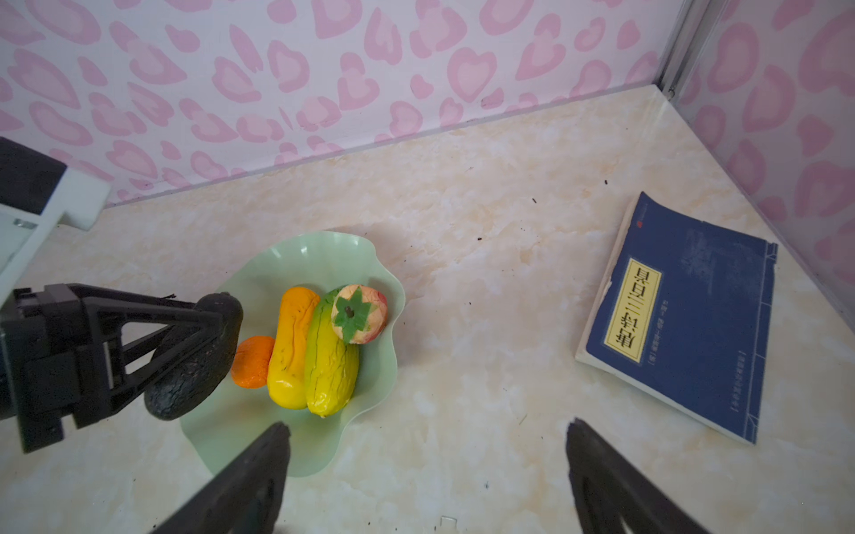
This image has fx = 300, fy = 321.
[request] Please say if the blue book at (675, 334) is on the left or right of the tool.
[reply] right
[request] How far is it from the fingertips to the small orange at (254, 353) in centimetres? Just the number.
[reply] 26.0
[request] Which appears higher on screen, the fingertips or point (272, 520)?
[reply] The fingertips.
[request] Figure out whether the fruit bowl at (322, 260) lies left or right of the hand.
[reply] left
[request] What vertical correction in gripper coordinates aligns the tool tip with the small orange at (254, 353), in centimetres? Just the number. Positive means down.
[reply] 11.5
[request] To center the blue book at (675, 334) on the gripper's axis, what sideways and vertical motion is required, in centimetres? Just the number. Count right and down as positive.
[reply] [21.9, 7.8]
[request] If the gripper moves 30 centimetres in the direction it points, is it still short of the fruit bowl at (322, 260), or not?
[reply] Nope.
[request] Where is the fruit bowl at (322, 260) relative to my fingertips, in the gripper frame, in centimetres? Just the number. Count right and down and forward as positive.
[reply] [-11.5, 6.3, 25.4]
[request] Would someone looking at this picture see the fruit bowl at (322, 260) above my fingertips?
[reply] Yep.
